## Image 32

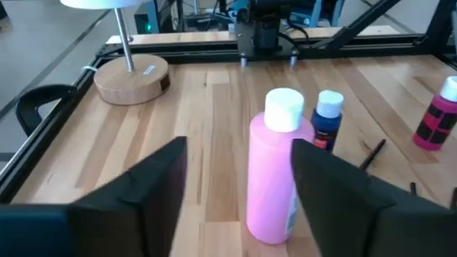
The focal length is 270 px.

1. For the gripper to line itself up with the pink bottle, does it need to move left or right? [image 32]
right
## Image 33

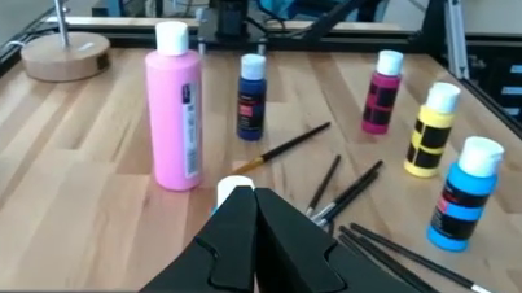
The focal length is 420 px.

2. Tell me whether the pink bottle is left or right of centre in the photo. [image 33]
left
